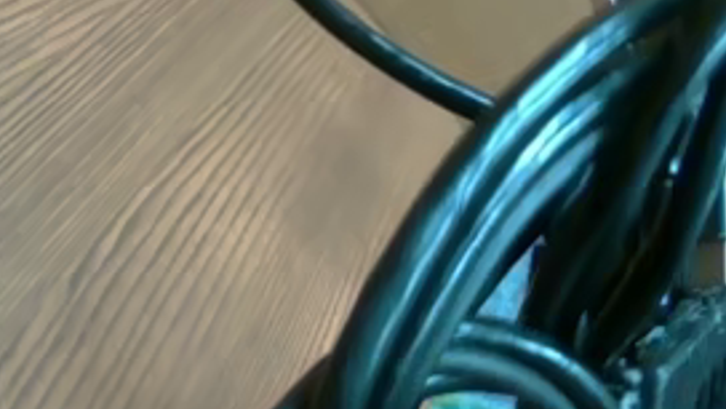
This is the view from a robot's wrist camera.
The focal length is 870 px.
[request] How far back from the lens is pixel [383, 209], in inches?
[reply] approximately 28.0 inches
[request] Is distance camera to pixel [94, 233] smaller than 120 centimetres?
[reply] yes
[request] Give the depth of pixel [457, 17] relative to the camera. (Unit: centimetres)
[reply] approximately 82.5 centimetres
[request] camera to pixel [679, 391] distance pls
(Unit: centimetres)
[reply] approximately 13.3 centimetres
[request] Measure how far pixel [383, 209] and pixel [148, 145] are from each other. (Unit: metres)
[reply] approximately 0.227 metres
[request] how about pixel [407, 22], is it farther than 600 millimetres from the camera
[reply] yes
